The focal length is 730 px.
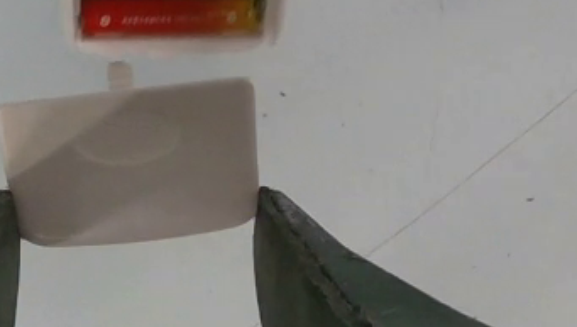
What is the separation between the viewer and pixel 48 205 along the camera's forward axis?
14.1cm

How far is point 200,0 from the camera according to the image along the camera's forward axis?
0.552ft

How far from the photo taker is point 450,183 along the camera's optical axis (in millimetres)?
324

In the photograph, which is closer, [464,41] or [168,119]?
[168,119]

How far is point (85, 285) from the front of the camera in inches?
11.72

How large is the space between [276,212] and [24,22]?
19.0 cm

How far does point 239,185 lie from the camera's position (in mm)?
151

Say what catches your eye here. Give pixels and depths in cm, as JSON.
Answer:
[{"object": "white cover", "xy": [131, 151], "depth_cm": 14.3}]

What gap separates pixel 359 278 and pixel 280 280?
19 mm

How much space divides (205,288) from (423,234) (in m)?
0.095

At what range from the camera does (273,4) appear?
17.4 cm

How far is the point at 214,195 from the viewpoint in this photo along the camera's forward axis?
0.493 feet

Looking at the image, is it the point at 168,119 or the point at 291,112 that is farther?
the point at 291,112

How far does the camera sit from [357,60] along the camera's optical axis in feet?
1.008

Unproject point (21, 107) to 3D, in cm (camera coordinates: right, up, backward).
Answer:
(-5.1, 1.1, -13.3)

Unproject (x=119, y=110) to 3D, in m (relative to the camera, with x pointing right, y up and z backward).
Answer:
(-0.033, 0.010, -0.139)

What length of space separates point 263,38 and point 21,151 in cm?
6.8
